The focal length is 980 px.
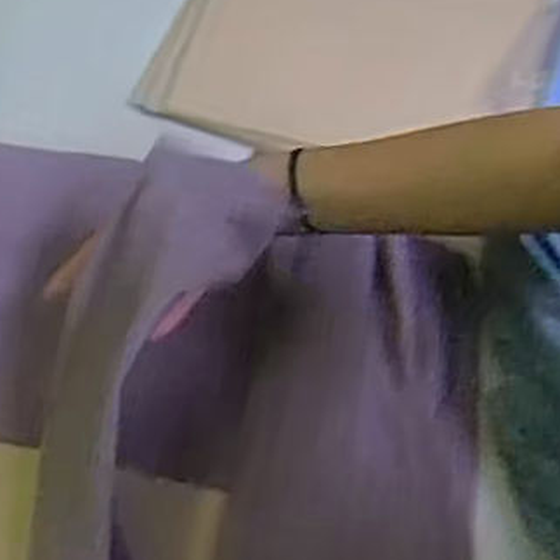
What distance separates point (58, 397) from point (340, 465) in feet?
0.571

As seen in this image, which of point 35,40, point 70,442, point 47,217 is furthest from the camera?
point 35,40

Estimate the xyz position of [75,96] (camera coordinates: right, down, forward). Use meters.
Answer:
(-0.176, -0.158, 0.824)

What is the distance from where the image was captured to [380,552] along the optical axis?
58.7 centimetres

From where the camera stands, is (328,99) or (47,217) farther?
(328,99)

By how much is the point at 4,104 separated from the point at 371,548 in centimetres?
47.2

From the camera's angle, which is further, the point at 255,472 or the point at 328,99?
the point at 328,99

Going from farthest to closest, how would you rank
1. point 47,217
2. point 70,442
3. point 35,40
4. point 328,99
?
point 35,40 > point 328,99 > point 47,217 > point 70,442

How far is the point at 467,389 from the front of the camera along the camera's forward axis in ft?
1.994

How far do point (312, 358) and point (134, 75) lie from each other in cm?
35.9

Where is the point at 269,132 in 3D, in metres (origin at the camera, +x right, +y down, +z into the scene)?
(-0.008, -0.106, 0.694)

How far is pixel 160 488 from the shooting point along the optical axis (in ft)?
1.887

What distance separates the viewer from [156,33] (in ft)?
2.750

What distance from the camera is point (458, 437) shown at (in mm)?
605

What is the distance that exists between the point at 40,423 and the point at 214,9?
0.333 m

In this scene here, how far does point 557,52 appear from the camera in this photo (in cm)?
74.4

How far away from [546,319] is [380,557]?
0.169 meters

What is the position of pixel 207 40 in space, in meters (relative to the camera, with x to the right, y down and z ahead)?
(-0.053, -0.175, 0.703)

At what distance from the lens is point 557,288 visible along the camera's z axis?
56.0cm

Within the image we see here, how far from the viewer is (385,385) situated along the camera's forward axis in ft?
1.995

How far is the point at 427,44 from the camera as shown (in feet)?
2.442

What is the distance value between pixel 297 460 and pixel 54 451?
144 mm

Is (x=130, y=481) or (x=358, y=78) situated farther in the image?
(x=358, y=78)
